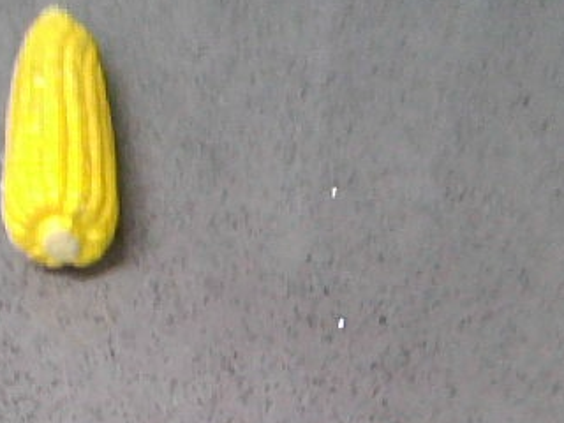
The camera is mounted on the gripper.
### Give your best guess for how wide the corn is.
(a) 4.8 centimeters (b) 8.2 centimeters
(a)

### What's the depth to the corn?
(a) 7.9 centimeters (b) 3.7 centimeters (c) 36.3 centimeters (d) 16.9 centimeters
(c)

